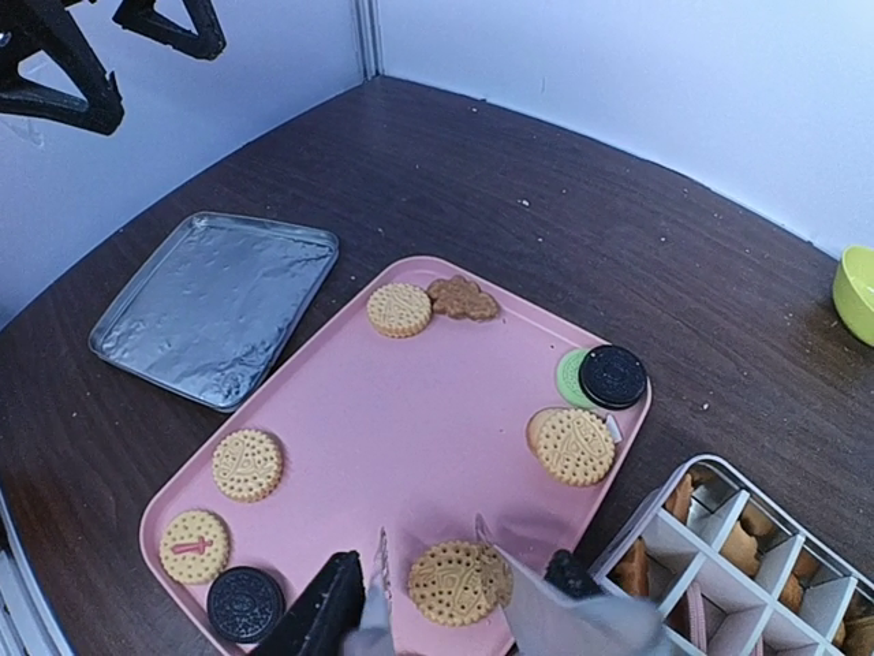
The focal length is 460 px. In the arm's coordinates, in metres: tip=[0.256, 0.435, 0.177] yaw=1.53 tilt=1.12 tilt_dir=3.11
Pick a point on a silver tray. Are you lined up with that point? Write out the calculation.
Silver tray: pixel (201, 321)
Spot straight below the gripper: (459, 619)
Offset right in the image ≈ -0.207 m
Offset up in the image ≈ 0.212 m
Image right, in the arm's axes = (cos(yaw), sin(yaw)) = (cos(1.53), sin(1.53)) = (0.041, 0.999)
Image up, in the arm's axes = (-sin(yaw), cos(yaw)) = (-0.999, 0.041)
Move = offset right * image right + offset up * image up = -0.207 * (0.041, 0.999) + 0.212 * (-0.999, 0.041) = (-0.220, -0.198) m
New position = tip + move = (0.256, 0.435) + (-0.220, -0.198) = (0.036, 0.237) m
Length of the move = sqrt((-0.220)^2 + (-0.198)^2) = 0.296 m
Lined up (within 0.02 m)? 0.296 >= 0.02, so no
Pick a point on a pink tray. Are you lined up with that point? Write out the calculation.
Pink tray: pixel (402, 431)
Spot straight below the gripper: (459, 619)
Offset right in the image ≈ -0.034 m
Offset up in the image ≈ 0.117 m
Image right, in the arm's axes = (cos(yaw), sin(yaw)) = (cos(1.53), sin(1.53)) = (0.041, 0.999)
Image up, in the arm's axes = (-sin(yaw), cos(yaw)) = (-0.999, 0.041)
Move = offset right * image right + offset up * image up = -0.034 * (0.041, 0.999) + 0.117 * (-0.999, 0.041) = (-0.118, -0.029) m
New position = tip + move = (0.256, 0.435) + (-0.118, -0.029) = (0.138, 0.406) m
Length of the move = sqrt((-0.118)^2 + (-0.029)^2) = 0.122 m
Lined up (within 0.02 m)? 0.122 >= 0.02, so no
